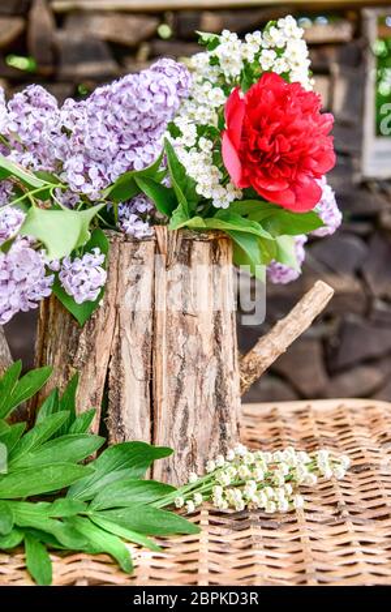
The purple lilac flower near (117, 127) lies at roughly 1.34 meters from the camera.
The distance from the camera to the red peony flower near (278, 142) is 1.34 meters.
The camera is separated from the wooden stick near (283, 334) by 1.54 meters.
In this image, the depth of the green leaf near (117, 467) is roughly 1.36 meters.
